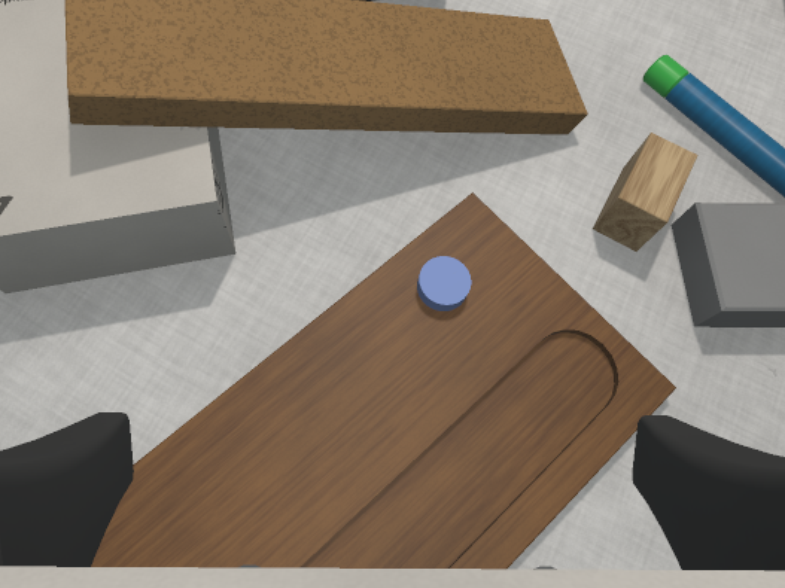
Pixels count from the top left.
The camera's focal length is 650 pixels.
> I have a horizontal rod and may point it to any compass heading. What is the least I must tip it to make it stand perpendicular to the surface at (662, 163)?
90 degrees
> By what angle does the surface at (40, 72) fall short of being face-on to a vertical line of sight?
0 degrees
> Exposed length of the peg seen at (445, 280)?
0.3 inches
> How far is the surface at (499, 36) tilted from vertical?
73 degrees
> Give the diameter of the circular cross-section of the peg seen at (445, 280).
0.7 inches
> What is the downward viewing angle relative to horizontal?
70 degrees
